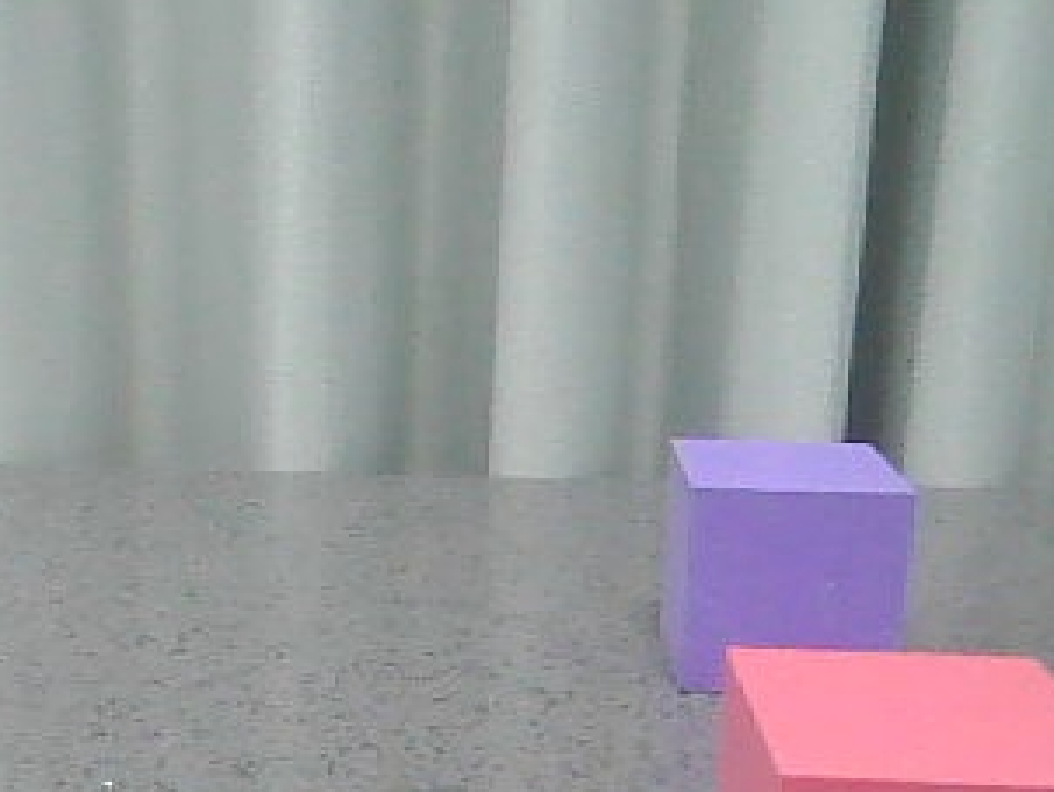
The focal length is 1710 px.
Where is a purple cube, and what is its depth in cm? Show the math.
Position in the image: (790, 532)
Endpoints: (668, 565), (909, 565)
Size in pixels = 909 − 668 = 241 px
True size ≈ 6.5 cm
Depth = focal length × true size ÷ size in pixels = 1710 × 6.5 ÷ 241 = 46.1 cm
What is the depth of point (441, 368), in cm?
73.9
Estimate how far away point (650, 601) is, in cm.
56.0
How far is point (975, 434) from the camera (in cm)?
71.7
